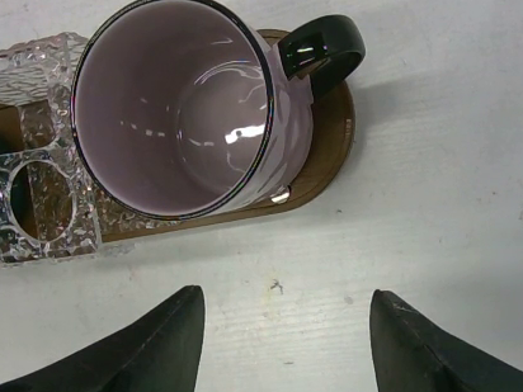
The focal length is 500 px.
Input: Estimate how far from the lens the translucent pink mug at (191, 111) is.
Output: The depth is 26.9 centimeters.
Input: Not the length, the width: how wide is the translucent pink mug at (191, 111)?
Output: roughly 10.4 centimeters
